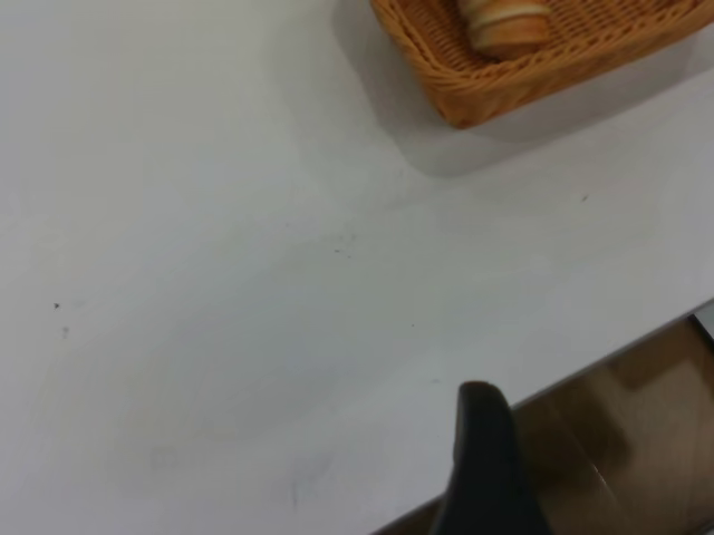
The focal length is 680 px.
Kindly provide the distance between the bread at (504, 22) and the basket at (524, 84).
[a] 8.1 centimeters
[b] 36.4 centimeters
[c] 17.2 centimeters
[a]
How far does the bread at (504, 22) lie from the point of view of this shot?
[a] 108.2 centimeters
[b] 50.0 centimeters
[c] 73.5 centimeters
[b]
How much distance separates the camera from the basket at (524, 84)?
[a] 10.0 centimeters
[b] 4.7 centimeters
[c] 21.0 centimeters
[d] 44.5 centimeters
[d]
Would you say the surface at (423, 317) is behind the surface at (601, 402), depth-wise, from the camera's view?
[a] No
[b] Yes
[a]
